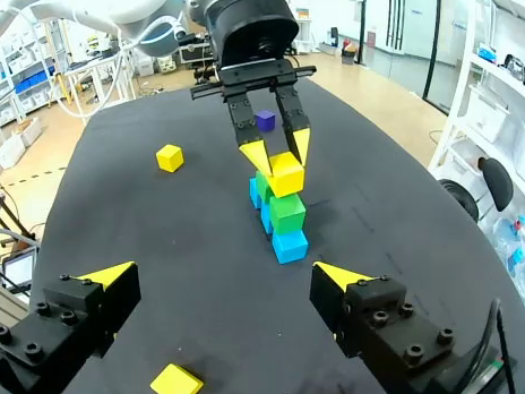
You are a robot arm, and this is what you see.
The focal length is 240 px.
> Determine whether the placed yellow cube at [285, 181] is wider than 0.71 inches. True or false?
true
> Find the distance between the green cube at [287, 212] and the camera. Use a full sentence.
The distance from the camera to the green cube at [287, 212] is 9.0 inches.
